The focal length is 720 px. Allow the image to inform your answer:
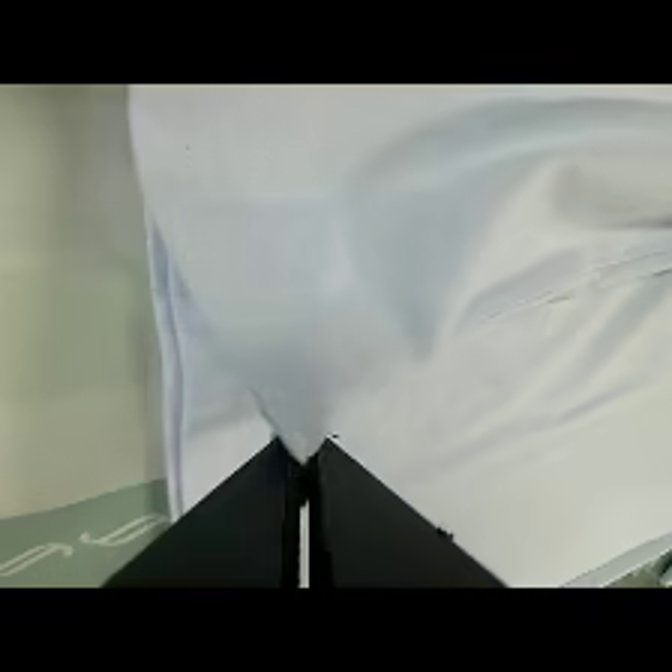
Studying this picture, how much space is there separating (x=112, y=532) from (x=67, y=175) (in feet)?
0.391

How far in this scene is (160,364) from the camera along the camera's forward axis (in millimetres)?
209

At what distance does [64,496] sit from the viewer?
0.216m

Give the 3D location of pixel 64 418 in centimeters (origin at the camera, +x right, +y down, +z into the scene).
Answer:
(-6.9, 2.0, 20.1)

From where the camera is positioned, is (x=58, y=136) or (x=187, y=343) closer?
(x=58, y=136)

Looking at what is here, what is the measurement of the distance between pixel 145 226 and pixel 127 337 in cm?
3.2

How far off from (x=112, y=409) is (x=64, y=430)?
0.014 m

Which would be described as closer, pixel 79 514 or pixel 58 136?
pixel 58 136

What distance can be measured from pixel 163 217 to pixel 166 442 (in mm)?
73

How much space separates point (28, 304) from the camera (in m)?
0.179

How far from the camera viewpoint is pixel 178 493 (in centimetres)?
23.9

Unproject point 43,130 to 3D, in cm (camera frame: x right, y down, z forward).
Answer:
(-6.1, -4.9, 16.2)

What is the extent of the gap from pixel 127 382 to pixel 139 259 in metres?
0.038

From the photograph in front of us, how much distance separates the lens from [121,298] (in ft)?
0.629

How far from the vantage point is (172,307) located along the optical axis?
0.666 ft

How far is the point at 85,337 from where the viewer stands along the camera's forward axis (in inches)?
7.54

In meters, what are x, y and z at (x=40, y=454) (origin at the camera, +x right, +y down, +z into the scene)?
(-0.077, 0.030, 0.204)

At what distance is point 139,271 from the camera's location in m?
0.191

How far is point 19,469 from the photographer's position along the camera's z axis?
20.2 cm

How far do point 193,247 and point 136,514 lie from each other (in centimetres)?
9.3
